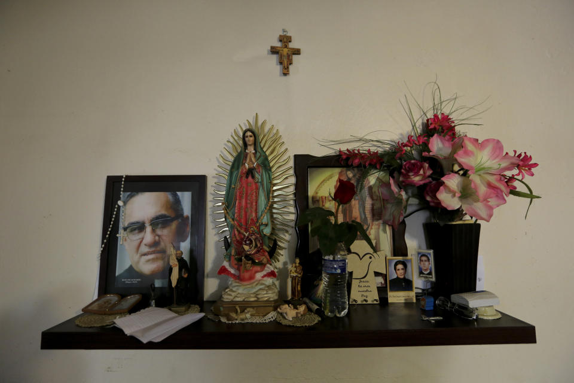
The vector from the surface at x=377, y=40 to the small framed photo of man @ x=154, y=236 has a length of 901 mm.
From the camera's viewpoint, the farther of the plastic water bottle and the small framed photo of man @ x=154, y=236 is the small framed photo of man.
Straight-line distance, the plastic water bottle @ x=335, y=284 to the black vase @ x=454, y=256: 336 mm.
From where the picture was taken, the black vase is about 960 mm away.
